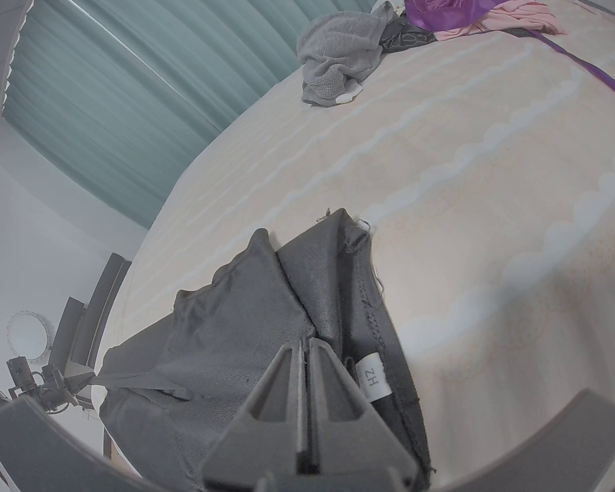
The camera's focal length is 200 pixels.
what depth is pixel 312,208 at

6.7 in

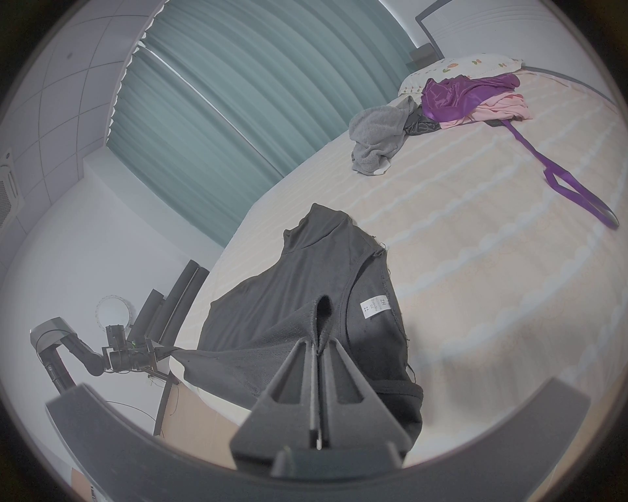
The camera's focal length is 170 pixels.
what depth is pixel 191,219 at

83.6 in

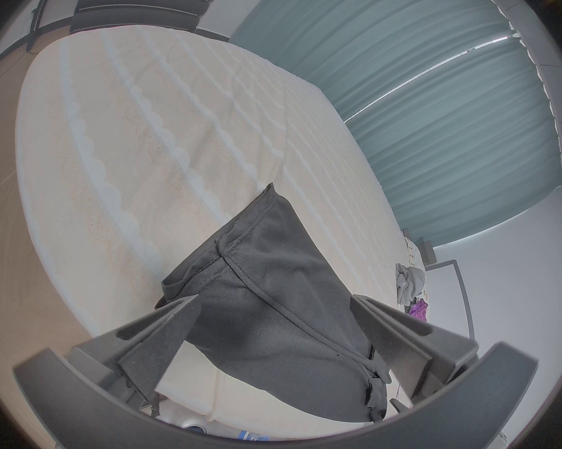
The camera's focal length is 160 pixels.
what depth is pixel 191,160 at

5.9 in

